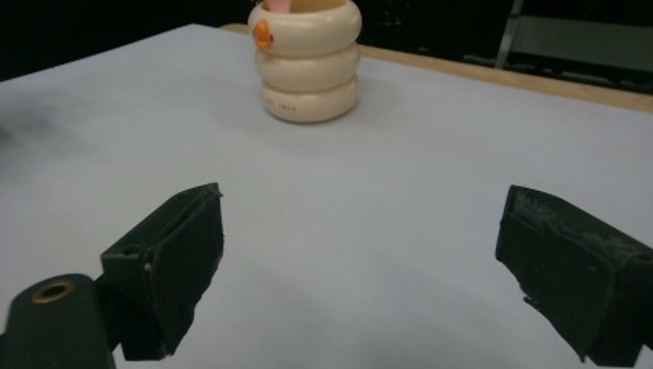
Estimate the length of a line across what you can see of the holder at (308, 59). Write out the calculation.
Real span ≈ 9.3 cm
Edge pixels: (256, 61), (358, 61)
Span in the image = 358 - 256 = 102 px
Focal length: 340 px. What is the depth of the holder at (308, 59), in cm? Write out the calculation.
Depth = focal length × real span / span in the image = 340 × 9.3 / 102 = 31.0 cm
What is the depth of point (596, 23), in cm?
126.8
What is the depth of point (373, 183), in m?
0.257
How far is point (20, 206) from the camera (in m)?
0.252
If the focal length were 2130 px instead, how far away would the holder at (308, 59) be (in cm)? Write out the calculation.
Depth = focal length × real span / span in the image = 2130 × 9.3 / 102 = 194.2 cm
